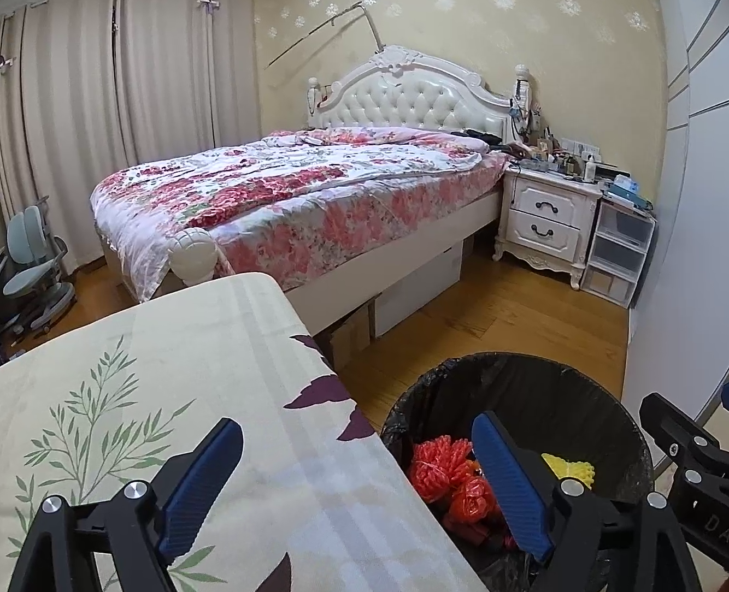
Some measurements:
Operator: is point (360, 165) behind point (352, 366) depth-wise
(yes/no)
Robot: No
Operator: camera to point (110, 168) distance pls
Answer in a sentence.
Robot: It's about 194.5 cm away.
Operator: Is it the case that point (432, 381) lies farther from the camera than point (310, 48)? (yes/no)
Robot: No
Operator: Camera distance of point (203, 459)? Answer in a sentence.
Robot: It's 8.2 cm away.
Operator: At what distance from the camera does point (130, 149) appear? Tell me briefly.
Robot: Around 202.6 cm.
